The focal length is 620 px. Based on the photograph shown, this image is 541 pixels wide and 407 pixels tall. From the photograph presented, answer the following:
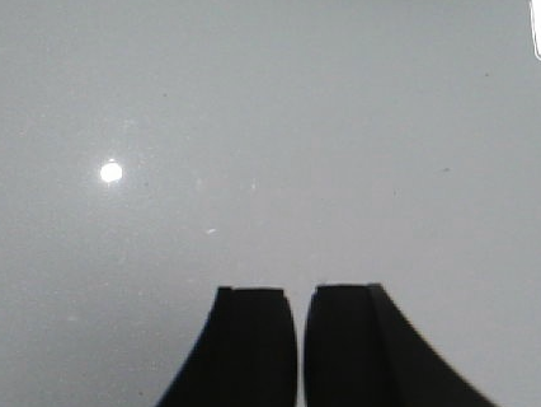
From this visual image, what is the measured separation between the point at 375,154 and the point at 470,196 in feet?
0.192

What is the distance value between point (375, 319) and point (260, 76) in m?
0.302

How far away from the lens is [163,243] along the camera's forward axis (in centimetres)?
32.4

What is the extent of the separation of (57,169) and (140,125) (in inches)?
2.02

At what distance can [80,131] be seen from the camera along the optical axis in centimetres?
35.5

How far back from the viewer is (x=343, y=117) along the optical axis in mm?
374

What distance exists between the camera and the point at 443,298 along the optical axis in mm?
321

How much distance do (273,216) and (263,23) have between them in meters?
0.145

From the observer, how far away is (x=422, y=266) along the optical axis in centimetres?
32.9

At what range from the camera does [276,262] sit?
12.74 inches

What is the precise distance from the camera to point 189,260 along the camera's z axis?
0.321 meters

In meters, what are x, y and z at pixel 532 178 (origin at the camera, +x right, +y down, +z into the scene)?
(0.153, -0.014, 0.362)

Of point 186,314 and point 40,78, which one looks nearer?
point 186,314

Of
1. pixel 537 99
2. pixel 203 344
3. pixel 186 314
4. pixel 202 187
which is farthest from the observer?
pixel 537 99

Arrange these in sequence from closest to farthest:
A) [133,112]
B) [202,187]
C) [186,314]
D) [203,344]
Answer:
1. [203,344]
2. [186,314]
3. [202,187]
4. [133,112]

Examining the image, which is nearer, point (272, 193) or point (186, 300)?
point (186, 300)

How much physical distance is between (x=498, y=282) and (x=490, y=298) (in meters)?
0.010

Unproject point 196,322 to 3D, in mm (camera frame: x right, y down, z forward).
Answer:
(-35, 57, 305)

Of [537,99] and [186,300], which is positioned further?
[537,99]

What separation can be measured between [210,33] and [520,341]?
256 millimetres

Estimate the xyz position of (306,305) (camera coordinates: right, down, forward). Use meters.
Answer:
(0.018, 0.050, 0.313)

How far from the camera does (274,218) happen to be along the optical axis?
0.336m

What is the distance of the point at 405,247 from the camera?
1.094 ft
